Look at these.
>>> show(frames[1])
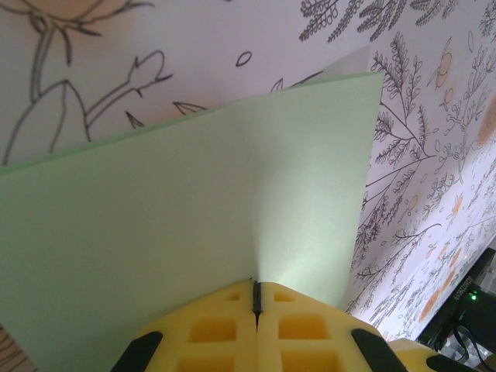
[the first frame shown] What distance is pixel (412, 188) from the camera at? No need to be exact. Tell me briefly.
Pixel (412, 188) has a depth from the camera of 15 cm.
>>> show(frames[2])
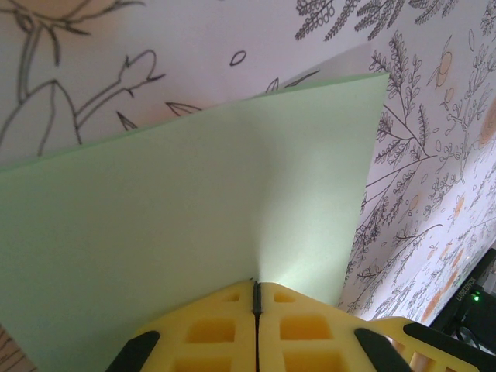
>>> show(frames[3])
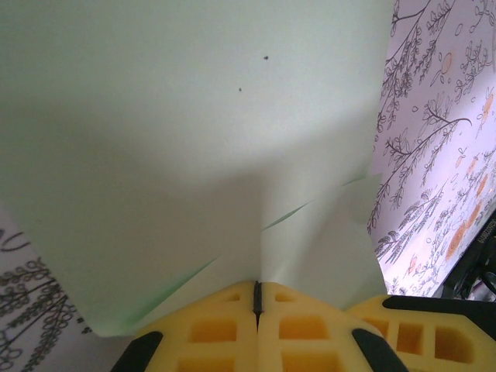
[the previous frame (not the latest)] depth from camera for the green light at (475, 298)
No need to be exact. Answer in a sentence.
From the look of it, the green light at (475, 298) is 38 cm from the camera.
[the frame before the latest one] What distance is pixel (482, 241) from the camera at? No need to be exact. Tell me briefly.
The distance from the camera to pixel (482, 241) is 36 cm.
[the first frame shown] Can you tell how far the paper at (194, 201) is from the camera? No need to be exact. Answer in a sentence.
In camera coordinates, the paper at (194, 201) has a depth of 7 cm.
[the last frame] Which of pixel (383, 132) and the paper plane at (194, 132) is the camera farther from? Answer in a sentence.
Of pixel (383, 132) and the paper plane at (194, 132), the more remote from the camera is pixel (383, 132).
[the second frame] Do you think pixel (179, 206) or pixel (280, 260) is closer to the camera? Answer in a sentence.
Pixel (179, 206) and pixel (280, 260) differ in depth, and the closer of them is pixel (179, 206).
